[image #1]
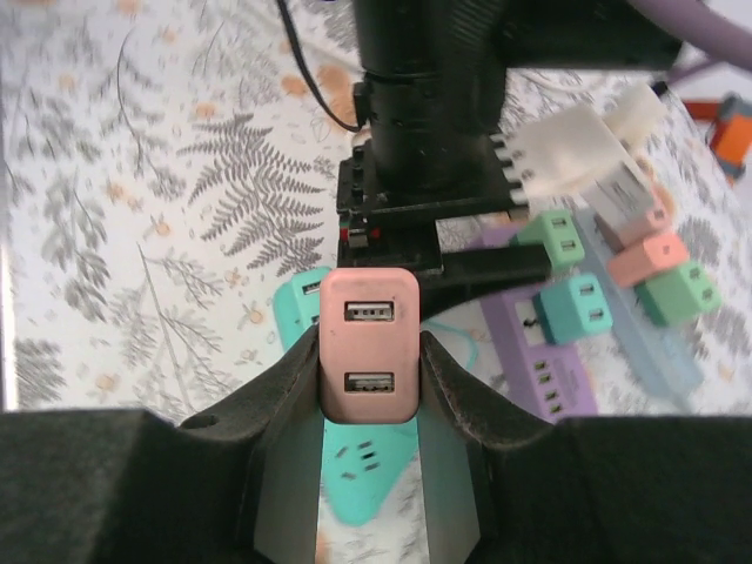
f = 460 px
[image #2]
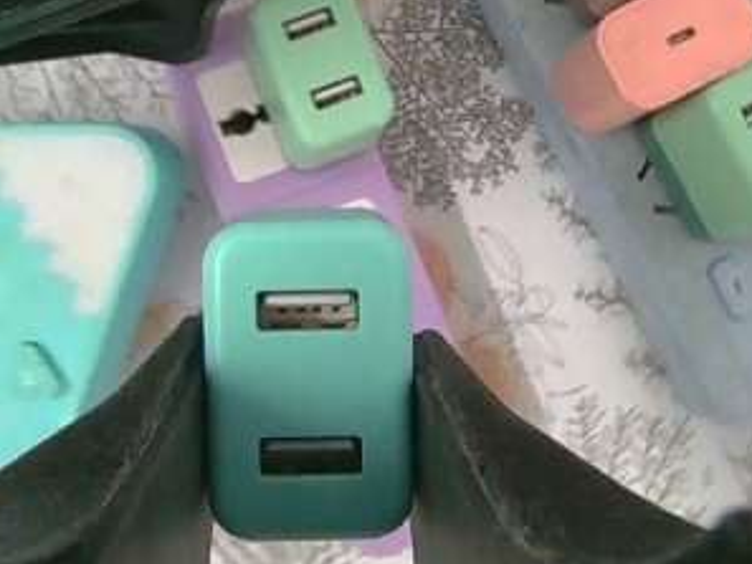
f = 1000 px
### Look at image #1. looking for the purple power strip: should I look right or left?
Right.

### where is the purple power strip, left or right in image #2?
Left.

